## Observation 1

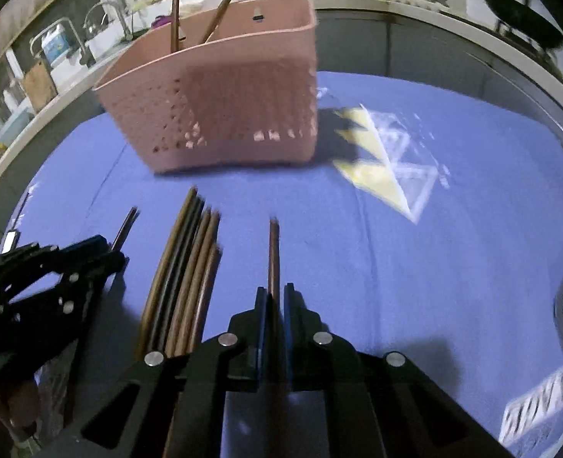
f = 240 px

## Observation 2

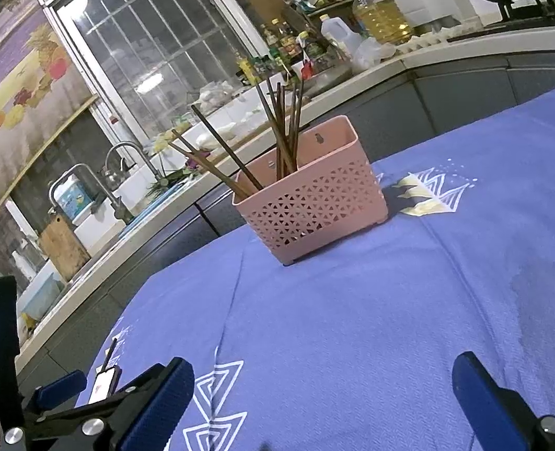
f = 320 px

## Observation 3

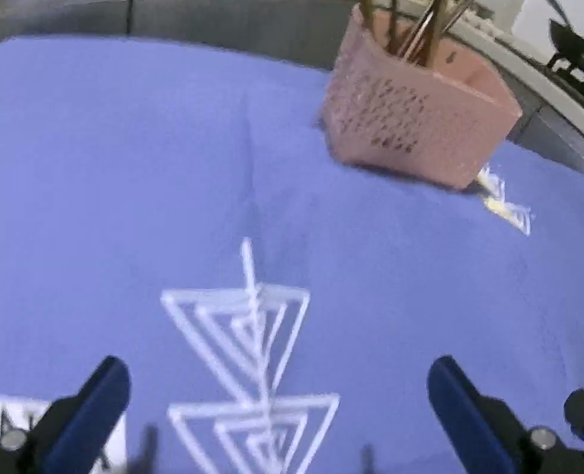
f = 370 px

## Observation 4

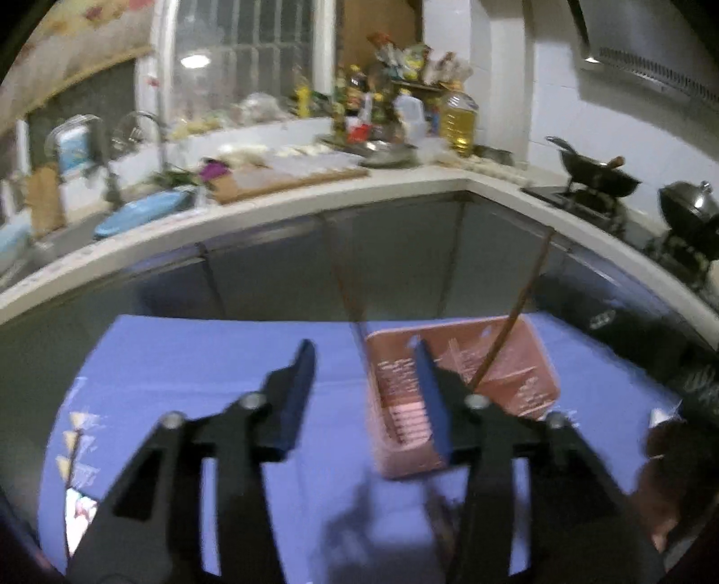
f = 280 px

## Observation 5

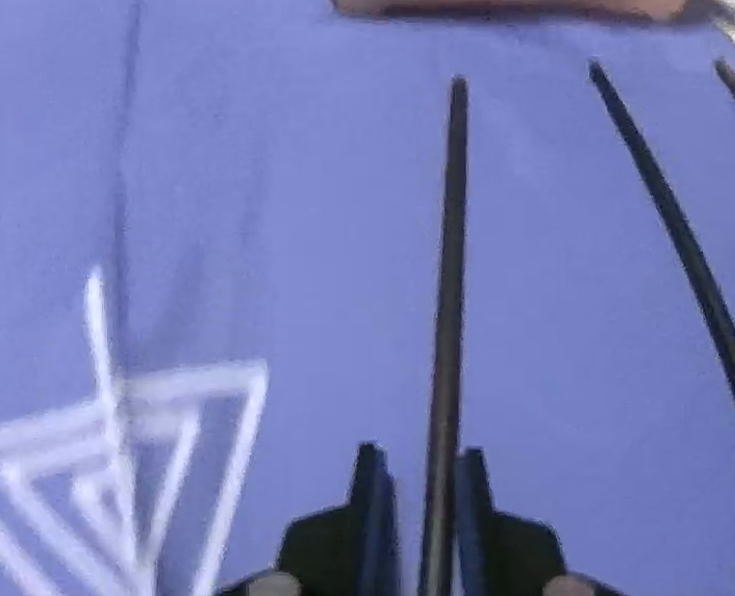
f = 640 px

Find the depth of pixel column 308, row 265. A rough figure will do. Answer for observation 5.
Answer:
roughly 156 millimetres
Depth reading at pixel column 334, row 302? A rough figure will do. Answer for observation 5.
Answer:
roughly 151 millimetres
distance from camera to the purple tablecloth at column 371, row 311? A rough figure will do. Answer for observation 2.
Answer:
roughly 266 millimetres
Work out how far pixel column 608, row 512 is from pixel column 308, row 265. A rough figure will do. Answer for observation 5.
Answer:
roughly 91 millimetres
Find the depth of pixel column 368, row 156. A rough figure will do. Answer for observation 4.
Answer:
roughly 774 millimetres
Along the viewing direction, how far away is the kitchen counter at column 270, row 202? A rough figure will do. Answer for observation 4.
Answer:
roughly 520 millimetres
